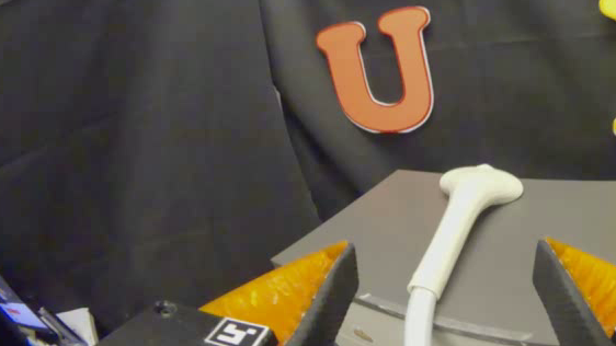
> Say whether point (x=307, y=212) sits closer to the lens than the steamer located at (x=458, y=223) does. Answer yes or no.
No.
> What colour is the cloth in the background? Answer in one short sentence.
The cloth is black.
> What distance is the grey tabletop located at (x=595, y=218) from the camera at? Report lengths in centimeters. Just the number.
30.4
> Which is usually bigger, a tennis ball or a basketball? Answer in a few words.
A basketball.
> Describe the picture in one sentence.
A gripper with orange fingers faces a white long-handled object on a grey table, with a letter hung on dark cloth behind it.
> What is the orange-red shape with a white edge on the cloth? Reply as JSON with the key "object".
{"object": "letter U"}
